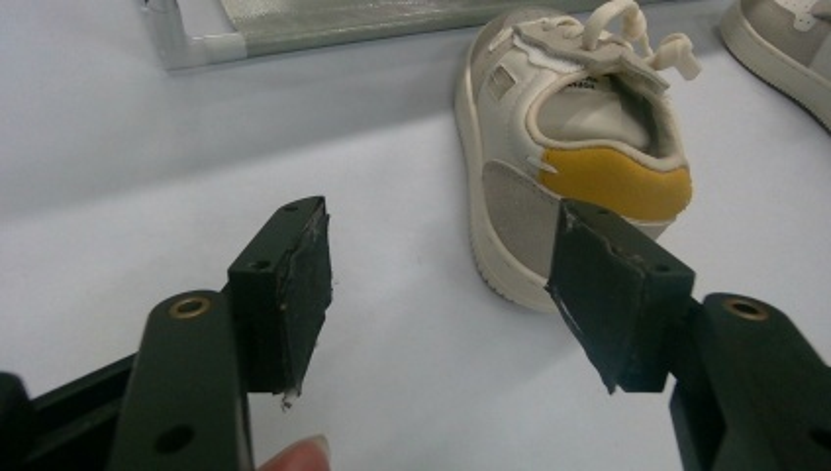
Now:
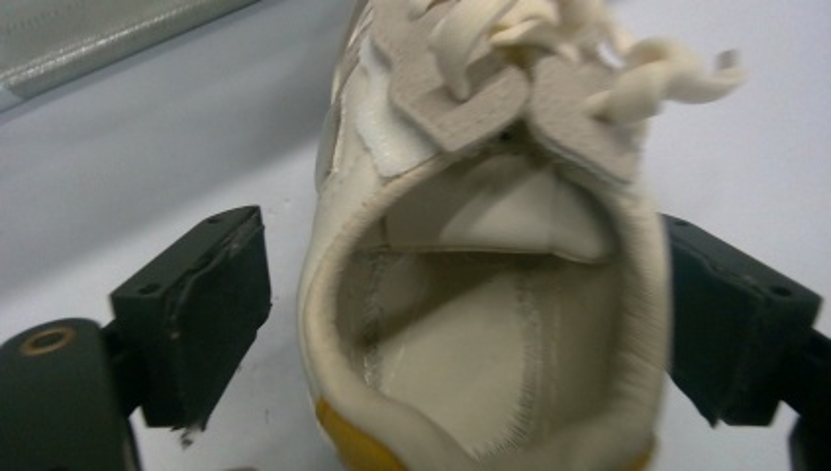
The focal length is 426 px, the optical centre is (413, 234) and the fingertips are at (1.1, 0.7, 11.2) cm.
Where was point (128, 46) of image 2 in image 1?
[320, 41]
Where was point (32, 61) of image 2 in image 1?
[266, 34]
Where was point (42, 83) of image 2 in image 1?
[265, 49]
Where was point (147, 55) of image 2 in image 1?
[329, 50]
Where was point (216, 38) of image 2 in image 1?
[372, 50]
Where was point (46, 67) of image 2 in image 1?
[272, 40]
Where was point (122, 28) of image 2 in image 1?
[321, 29]
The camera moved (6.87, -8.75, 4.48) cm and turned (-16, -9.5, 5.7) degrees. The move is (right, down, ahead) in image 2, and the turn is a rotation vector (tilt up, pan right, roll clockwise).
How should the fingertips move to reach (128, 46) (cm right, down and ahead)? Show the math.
In image 1: (320, 41)
Lens distortion: small
With the camera's turn undone = (320, 41) rotated by (16, 9.5, -5.7) degrees = (354, -110)
Disparity in x = 354 - 128 = 226 px
Pixels from centre = 354 - 413 = -59 px
Depth = (focal length × move right - pixels from centre × move ahead) / disparity = (426 × 6.87 - (-59) × 4.48) / 226 = (2926.62 - (-264.32)) / 226 = 3190.94 / 226 = 14.1 cm
Right of the camera ≈ -9.6 cm
Down from the camera ≈ -6.3 cm
From the fingertips = (right, down, depth) - fingertips = (-9.6, -6.3, 14.1) - (1.1, 0.7, 11.2) = (-10.7, -7.0, 2.9) cm
Between the fingers? no
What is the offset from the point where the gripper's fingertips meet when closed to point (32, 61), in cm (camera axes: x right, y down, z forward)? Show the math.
In image 1: (266, 34)
Lens distortion: small
With the camera's turn undone = (266, 34) rotated by (16, 9.5, -5.7) degrees = (294, -106)
Disparity in x = 294 - 32 = 262 px
Pixels from centre = 294 - 413 = -119 px
Depth = (focal length × move right - pixels from centre × move ahead) / disparity = (426 × 6.87 - (-119) × 4.48) / 262 = (2926.62 - (-533.12)) / 262 = 3459.74 / 262 = 13.2 cm
Right of the camera = (x - centre x) × depth / focal length = (32 - 413) × 13.2 / 426 = -11.8 cm
Down from the camera = (y - centre y) × depth / focal length = (61 - 234) × 13.2 / 426 = -5.4 cm
From the fingertips = (right, down, depth) - fingertips = (-11.8, -5.4, 13.2) - (1.1, 0.7, 11.2) = (-12.9, -6.1, 2.0) cm
Between the fingers? no
